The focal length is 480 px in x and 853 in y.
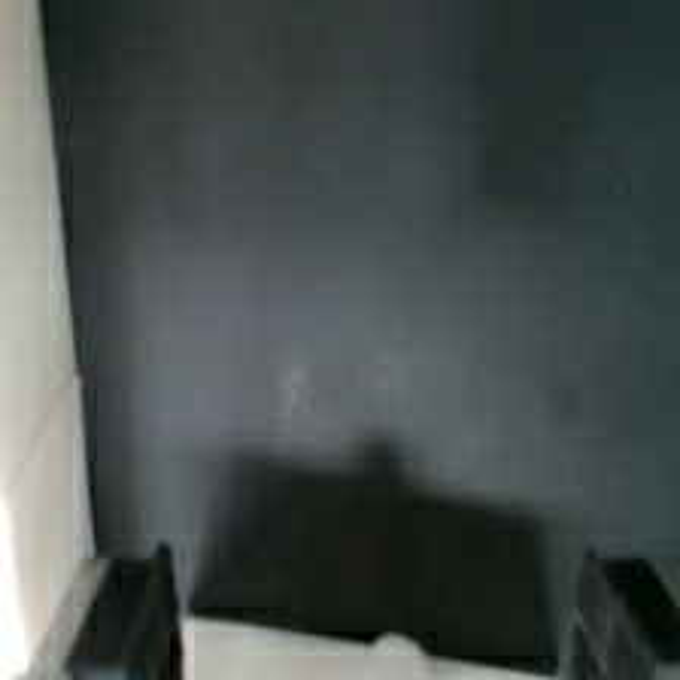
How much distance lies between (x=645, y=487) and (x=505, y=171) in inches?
2.60

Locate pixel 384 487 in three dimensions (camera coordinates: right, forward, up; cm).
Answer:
(1.0, 12.6, -2.3)

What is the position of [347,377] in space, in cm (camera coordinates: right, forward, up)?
(0.1, 11.7, -0.6)

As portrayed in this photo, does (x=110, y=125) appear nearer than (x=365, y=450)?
Yes

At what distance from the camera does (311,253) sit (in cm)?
10.9

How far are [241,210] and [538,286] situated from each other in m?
0.069

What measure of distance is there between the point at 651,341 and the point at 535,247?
0.034 metres

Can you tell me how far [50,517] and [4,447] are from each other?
0.016m

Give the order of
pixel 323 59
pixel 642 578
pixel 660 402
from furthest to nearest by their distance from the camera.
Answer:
pixel 660 402 > pixel 323 59 > pixel 642 578

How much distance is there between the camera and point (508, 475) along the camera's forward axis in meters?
0.126

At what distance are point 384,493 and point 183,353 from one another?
5.4 cm

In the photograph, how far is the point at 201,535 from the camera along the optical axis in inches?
5.07

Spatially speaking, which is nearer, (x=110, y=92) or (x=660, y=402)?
(x=110, y=92)

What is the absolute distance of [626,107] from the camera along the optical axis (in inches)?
4.01

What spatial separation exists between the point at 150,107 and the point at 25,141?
23mm

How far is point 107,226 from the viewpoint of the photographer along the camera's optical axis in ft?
0.349

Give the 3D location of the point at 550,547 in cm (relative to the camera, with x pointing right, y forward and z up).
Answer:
(5.7, 13.2, -3.3)

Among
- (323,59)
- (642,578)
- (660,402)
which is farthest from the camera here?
(660,402)

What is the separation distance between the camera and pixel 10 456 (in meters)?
0.087

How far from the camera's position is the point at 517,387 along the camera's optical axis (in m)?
0.119

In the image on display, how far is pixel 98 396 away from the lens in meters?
0.117

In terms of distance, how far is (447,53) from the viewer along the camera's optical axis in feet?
0.322

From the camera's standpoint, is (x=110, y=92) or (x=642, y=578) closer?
(x=642, y=578)
